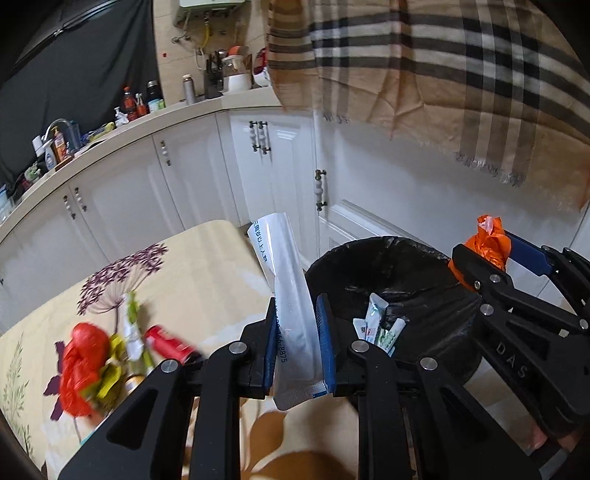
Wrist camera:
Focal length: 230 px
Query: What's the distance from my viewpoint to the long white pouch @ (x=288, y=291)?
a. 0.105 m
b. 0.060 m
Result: a
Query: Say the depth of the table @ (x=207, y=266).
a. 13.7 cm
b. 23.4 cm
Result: b
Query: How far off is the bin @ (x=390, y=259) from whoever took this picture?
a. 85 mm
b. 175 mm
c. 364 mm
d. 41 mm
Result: c
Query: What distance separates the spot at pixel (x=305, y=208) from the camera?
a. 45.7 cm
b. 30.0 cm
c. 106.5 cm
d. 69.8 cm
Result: d
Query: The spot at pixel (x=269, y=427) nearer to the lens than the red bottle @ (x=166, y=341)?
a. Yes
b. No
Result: a
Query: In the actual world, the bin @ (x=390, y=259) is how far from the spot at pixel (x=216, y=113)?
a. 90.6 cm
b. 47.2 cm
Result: a
